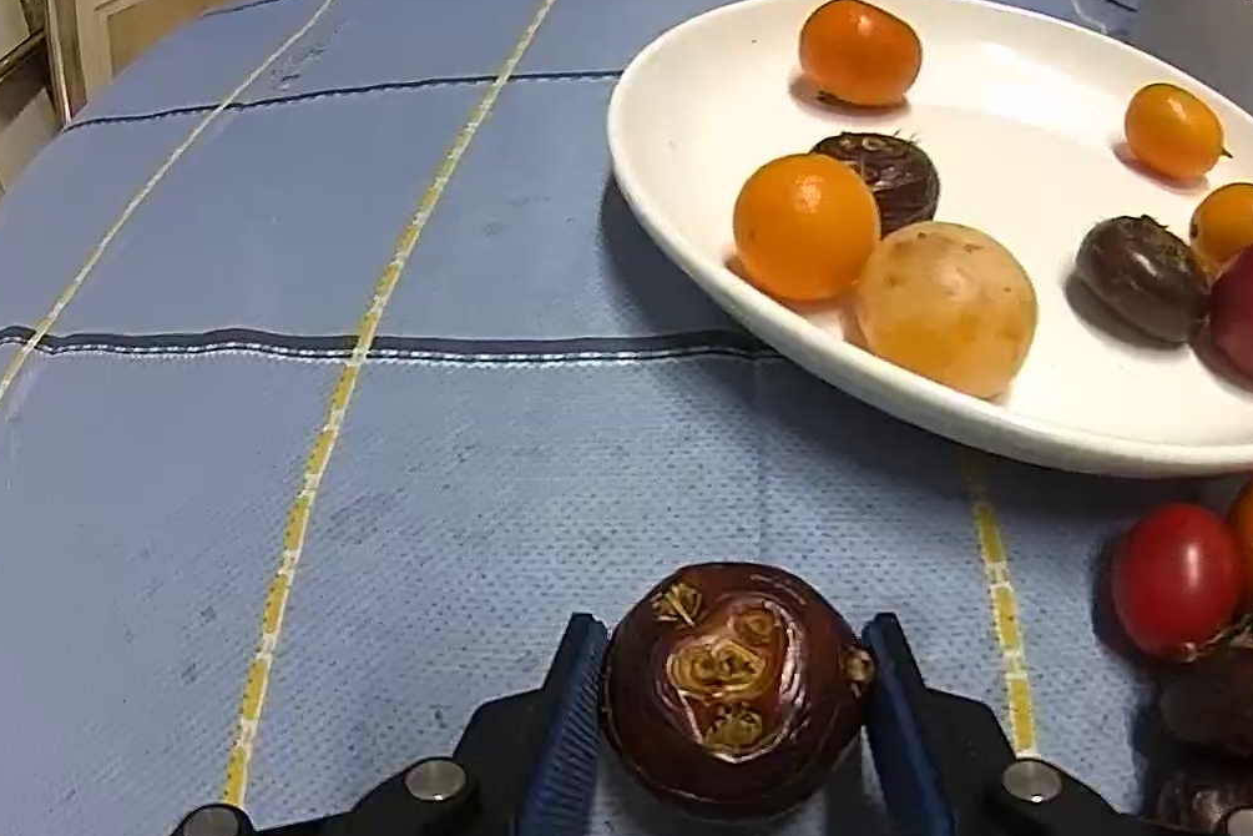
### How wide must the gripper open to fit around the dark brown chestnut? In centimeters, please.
3.9 cm

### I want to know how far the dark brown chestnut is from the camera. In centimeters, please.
10.4 cm

